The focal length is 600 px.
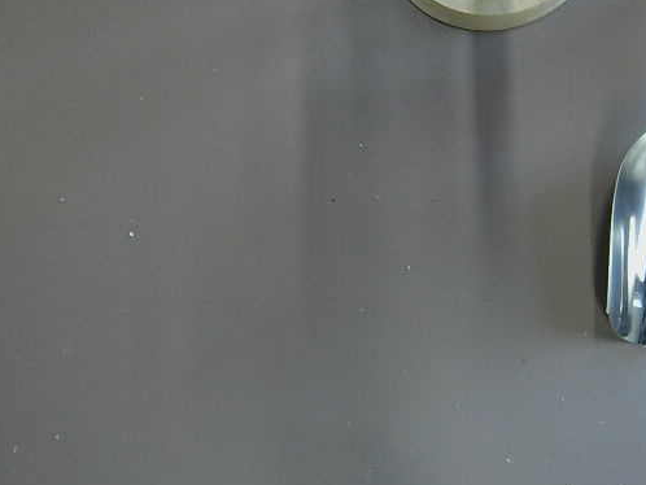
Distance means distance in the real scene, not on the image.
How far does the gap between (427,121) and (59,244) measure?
282 millimetres

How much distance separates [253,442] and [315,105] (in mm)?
240

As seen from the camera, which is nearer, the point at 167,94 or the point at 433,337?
the point at 433,337

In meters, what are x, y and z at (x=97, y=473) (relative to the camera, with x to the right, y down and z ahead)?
(-0.157, 0.161, 0.414)

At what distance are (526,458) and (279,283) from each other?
0.198m

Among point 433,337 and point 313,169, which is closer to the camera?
point 433,337

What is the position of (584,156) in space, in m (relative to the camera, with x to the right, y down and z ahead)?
(0.176, -0.058, 0.404)

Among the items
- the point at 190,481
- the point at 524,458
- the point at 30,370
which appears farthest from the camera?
the point at 30,370

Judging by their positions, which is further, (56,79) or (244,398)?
(56,79)

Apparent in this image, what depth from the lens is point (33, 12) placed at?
0.477 metres

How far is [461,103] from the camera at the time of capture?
0.420 metres

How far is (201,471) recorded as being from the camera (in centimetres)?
40.5

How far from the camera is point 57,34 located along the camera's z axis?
47.1cm

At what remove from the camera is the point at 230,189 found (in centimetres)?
43.3

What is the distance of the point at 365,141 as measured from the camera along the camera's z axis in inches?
16.74

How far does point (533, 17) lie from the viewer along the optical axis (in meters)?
0.419

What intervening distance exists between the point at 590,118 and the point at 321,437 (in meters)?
0.282

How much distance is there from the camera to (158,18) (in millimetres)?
461

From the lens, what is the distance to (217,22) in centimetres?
45.4

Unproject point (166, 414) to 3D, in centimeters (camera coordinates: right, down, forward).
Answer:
(-10.9, 12.0, 41.4)

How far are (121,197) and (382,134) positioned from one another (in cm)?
19.5

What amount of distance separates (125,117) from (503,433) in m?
0.349

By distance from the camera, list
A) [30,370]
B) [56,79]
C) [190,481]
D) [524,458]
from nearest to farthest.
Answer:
[524,458] < [190,481] < [30,370] < [56,79]
